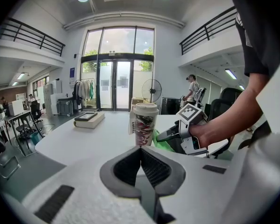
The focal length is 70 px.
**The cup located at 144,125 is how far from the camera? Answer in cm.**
approximately 22.7 cm

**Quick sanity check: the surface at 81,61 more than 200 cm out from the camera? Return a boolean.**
true

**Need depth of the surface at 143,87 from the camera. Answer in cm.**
approximately 295.1 cm

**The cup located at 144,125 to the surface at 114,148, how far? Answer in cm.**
approximately 17.6 cm

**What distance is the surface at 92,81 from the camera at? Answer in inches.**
approximately 101.4 in

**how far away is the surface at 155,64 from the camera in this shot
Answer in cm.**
approximately 273.8 cm

